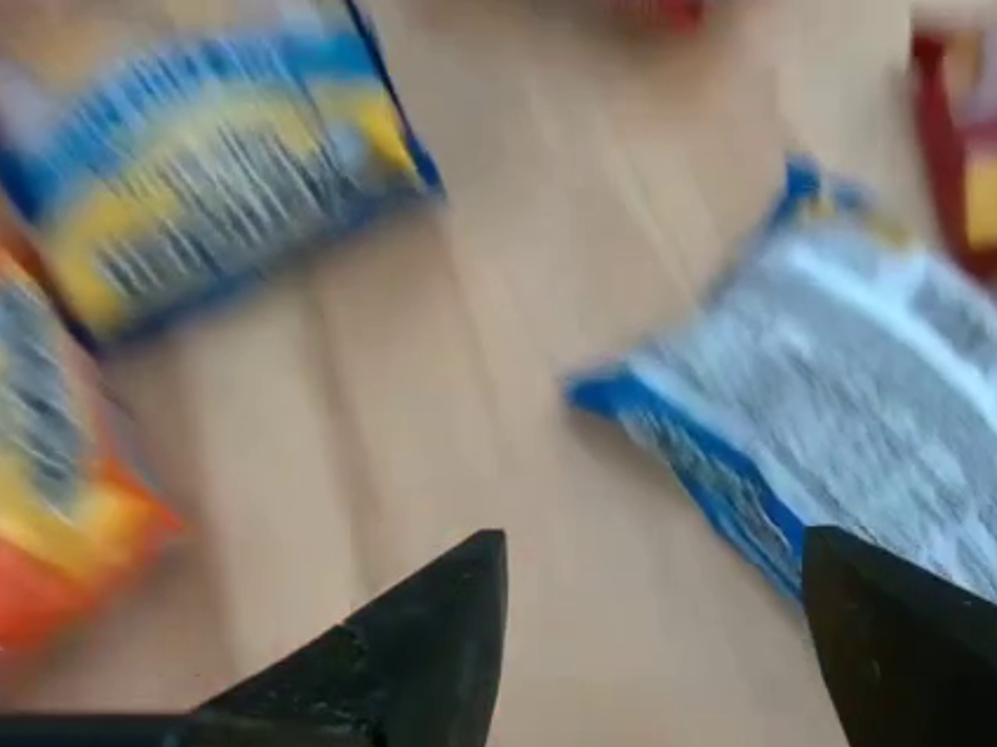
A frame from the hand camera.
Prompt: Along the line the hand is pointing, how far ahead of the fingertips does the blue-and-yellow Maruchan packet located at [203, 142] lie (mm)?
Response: Around 152 millimeters

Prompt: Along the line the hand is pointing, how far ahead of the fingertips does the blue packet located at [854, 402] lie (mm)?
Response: Around 95 millimeters

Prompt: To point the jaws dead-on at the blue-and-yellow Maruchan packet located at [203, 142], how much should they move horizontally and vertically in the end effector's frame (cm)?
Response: 12.7 centimeters to the left; 5.6 centimeters up

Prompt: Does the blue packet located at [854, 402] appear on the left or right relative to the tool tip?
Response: Right

